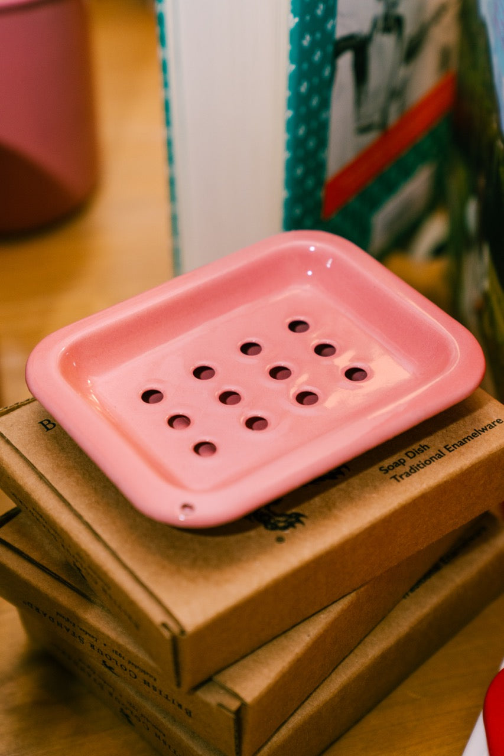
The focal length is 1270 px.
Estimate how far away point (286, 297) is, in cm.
42.9
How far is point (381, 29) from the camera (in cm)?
49.2
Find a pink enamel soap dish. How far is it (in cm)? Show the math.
Location: (250, 375)
Opposite edges: (57, 420), (465, 329)
Span in pixels = sqrt((465 - 57)^2 + (420 - 329)^2) = 418 px
Physical span ≈ 13.2 cm
Depth = focal length * physical span / span in pixels = 1270 * 13.2 / 418 = 40.1 cm
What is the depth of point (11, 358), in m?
0.54
